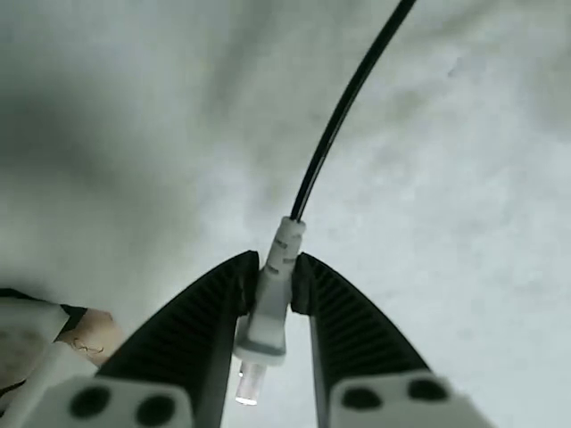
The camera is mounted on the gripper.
The z-distance from the camera to point 365,119 is 14.4 cm.
distance from point 444,89 to point 219,71 is roughly 7.8 cm
The distance between the lens and point 403,138 is 14.8 cm.
